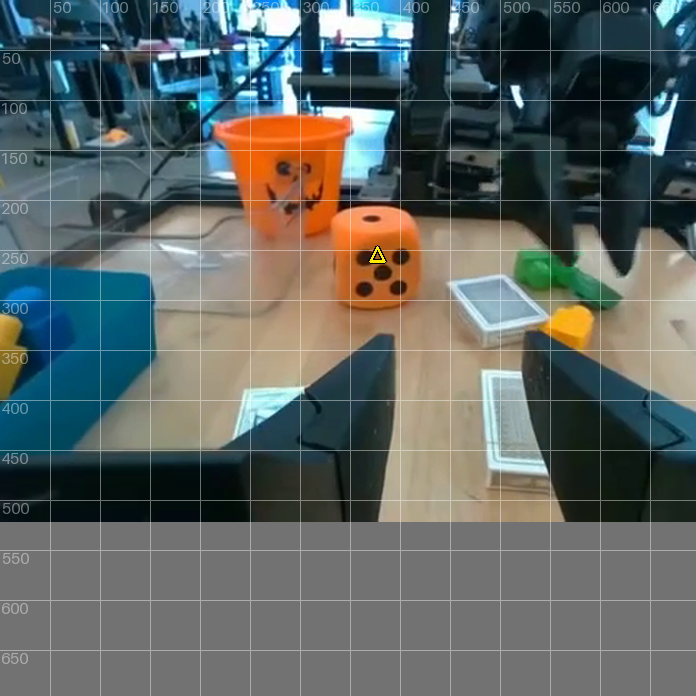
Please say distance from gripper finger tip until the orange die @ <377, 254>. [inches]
12.7 in
